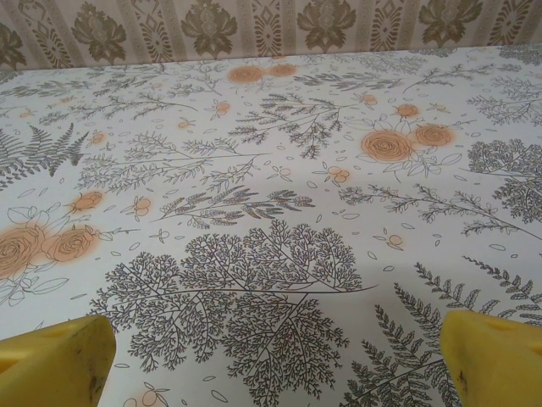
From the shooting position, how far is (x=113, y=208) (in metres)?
0.240

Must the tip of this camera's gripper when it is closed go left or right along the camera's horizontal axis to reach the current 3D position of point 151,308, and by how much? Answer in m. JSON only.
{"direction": "left", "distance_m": 0.070}

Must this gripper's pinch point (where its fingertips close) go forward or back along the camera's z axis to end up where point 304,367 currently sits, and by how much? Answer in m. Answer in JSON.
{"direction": "forward", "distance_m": 0.066}

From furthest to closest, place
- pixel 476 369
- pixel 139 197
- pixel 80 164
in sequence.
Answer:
pixel 80 164 > pixel 139 197 > pixel 476 369

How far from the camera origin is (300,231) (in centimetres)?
21.4

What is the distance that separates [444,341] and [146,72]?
39.9cm

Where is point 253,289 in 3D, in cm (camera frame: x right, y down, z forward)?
(-1.1, 4.9, 18.9)

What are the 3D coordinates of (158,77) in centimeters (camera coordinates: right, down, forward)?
(-13.0, -14.2, 37.1)

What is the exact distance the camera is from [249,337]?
0.559 feet

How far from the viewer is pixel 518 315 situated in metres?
0.168

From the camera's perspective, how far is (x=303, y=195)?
9.25 inches

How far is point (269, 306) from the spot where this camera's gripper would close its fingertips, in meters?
0.091

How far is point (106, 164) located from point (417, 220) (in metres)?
0.245

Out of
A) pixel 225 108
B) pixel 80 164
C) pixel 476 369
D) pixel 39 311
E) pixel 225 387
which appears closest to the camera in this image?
pixel 476 369

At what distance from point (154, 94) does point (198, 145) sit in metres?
0.110

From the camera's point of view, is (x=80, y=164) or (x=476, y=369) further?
(x=80, y=164)

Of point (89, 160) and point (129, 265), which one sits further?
point (89, 160)

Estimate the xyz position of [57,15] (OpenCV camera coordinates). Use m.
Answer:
(-0.265, -0.229, 0.400)

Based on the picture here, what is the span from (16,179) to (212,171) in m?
0.165

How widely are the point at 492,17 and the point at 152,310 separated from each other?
47.0 centimetres

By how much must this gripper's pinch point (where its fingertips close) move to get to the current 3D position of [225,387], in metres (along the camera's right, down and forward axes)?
(-0.024, 0.051, 0.062)

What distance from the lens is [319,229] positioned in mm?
214

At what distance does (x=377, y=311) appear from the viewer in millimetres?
175

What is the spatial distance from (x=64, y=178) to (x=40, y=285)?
0.100 metres

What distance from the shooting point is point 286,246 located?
207 millimetres

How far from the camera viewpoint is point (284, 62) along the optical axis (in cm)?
37.5

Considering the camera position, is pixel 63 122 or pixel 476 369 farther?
pixel 63 122
